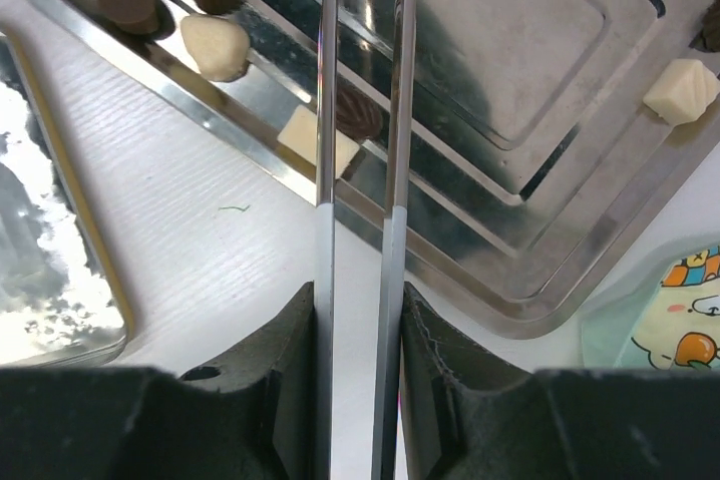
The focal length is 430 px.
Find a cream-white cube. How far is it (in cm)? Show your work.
Location: (679, 98)
Edge pixels: (661, 73), (705, 110)
Size in the image = √((705 - 661)² + (110 - 73)²) = 57 px
Real size ≈ 2.9 cm
Distance from the camera = focal length × real size / size in the image = 430 × 2.9 / 57 = 21.9 cm
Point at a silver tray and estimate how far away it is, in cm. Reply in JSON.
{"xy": [552, 164], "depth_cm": 24.2}
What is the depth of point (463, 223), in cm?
24.5
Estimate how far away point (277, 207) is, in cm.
23.7
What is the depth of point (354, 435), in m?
0.270
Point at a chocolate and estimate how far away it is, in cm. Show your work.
Location: (129, 18)
Edge pixels: (105, 17), (157, 17)
Size in the image = 157 - 105 = 52 px
Real size ≈ 2.3 cm
Distance from the camera = focal length × real size / size in the image = 430 × 2.3 / 52 = 19.0 cm
